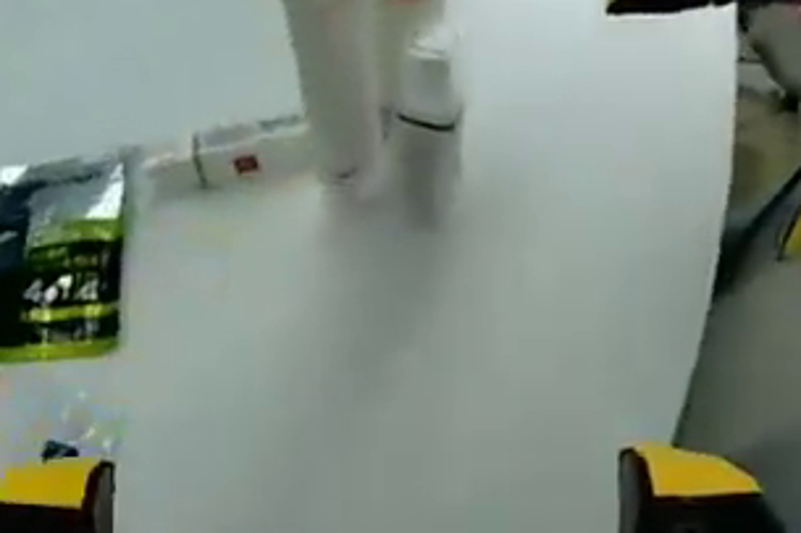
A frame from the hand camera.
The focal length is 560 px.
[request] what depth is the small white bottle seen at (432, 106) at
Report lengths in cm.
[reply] 24.8
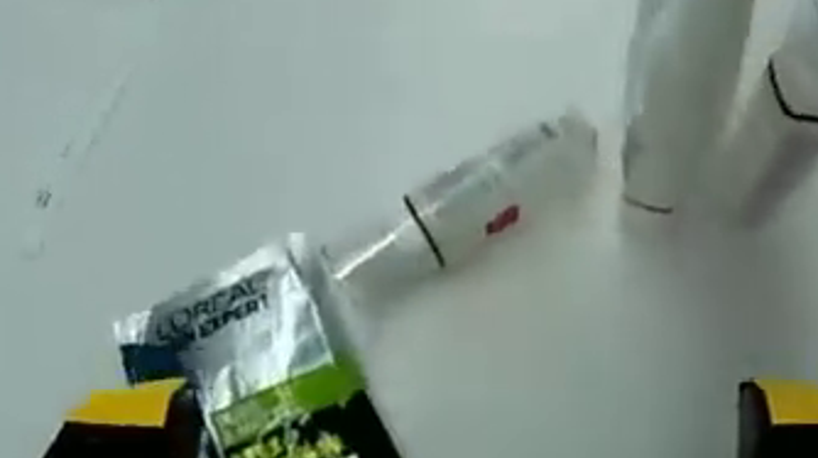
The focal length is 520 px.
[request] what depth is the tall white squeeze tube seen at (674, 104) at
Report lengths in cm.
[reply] 13.9
